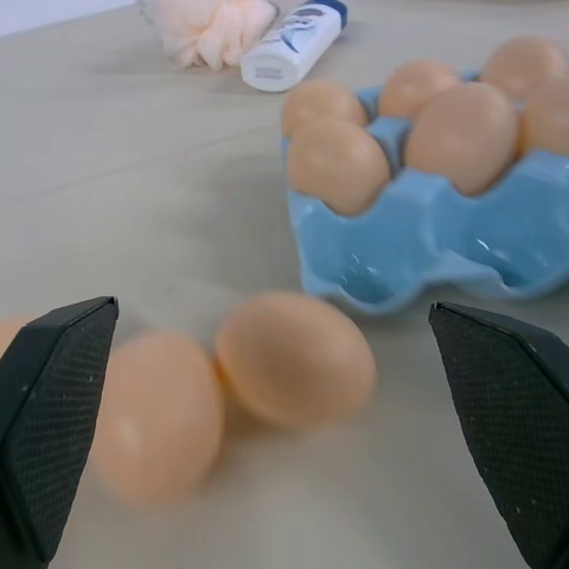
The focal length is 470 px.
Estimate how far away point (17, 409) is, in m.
0.060
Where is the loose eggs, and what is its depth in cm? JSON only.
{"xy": [291, 357], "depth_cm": 13.4}
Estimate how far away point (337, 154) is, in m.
0.194
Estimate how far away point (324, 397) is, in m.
0.133
